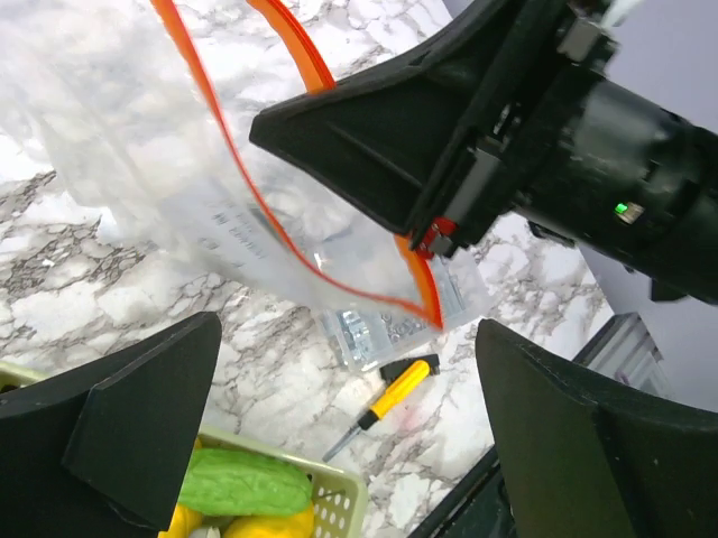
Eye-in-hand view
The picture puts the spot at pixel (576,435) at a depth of 7.7 cm.
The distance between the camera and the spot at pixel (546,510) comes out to 8.9 cm.
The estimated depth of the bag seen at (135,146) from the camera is 41.6 cm.
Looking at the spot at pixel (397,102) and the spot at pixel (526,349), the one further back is the spot at pixel (397,102).
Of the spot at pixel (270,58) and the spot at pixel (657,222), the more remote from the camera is the spot at pixel (270,58).
